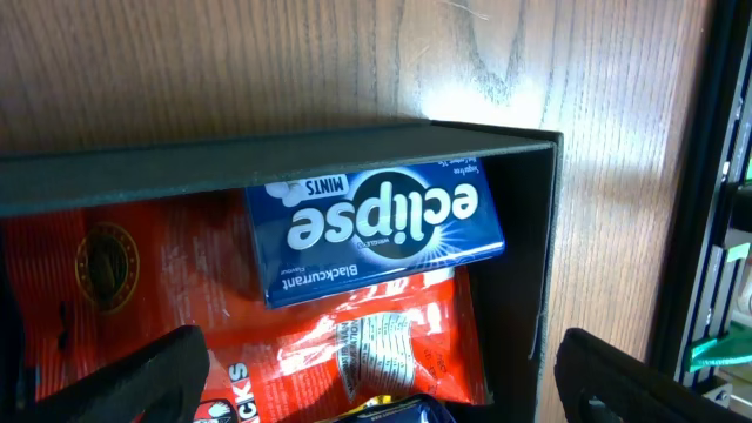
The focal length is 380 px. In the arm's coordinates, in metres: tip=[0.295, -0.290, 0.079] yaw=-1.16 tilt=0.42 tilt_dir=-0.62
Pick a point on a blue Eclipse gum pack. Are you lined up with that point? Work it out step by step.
Blue Eclipse gum pack: at (356, 229)
Spot straight below the gripper: (337, 286)
Gap right in the picture ~ 0.004 m
Gap up in the picture ~ 0.023 m
Picture right, in the arm's axes = (cos(yaw), sin(yaw)) = (cos(-1.16), sin(-1.16)) = (0.399, -0.917)
Picture up, in the arm's axes = (-sin(yaw), cos(yaw)) = (0.917, 0.399)
Move = gap right * picture right + gap up * picture up = 0.004 * (0.399, -0.917) + 0.023 * (0.917, 0.399) = (0.023, 0.006) m
New position = tip + move = (0.295, -0.290) + (0.023, 0.006) = (0.318, -0.284) m
Distance to move = sqrt(0.023**2 + 0.006**2) = 0.024 m
Lined up (within 0.02 m)? 0.024 >= 0.02, so no
